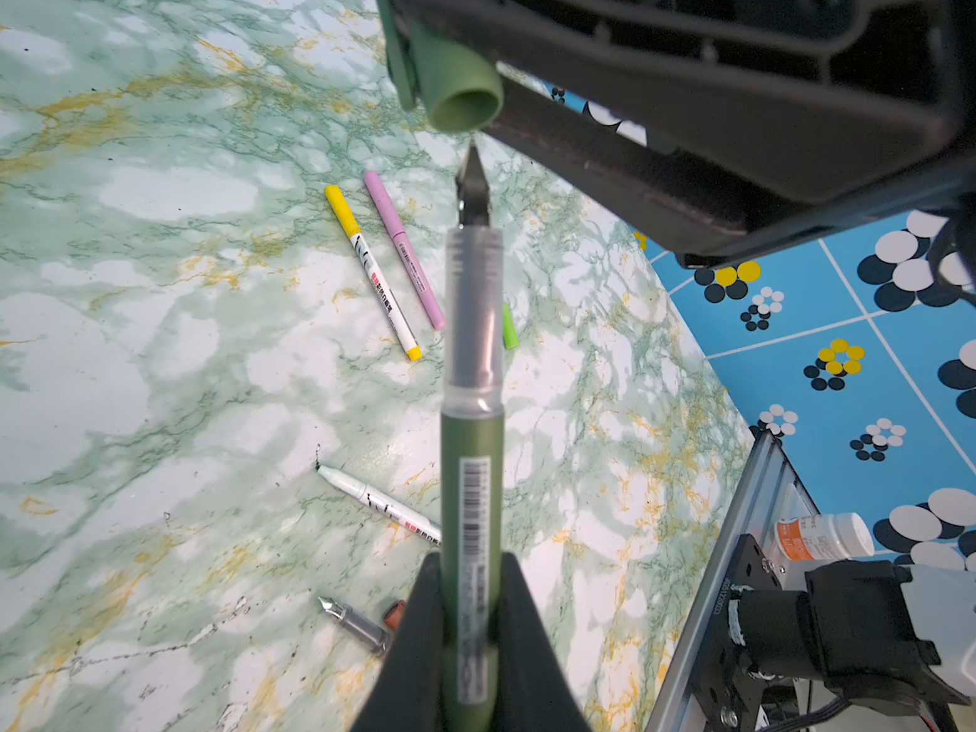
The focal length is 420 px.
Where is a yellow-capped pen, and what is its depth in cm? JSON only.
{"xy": [335, 196], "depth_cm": 31.9}
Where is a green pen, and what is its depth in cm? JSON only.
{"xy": [464, 514], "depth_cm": 6.8}
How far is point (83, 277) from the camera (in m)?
0.217
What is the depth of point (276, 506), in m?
0.227
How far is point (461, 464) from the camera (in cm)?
6.8
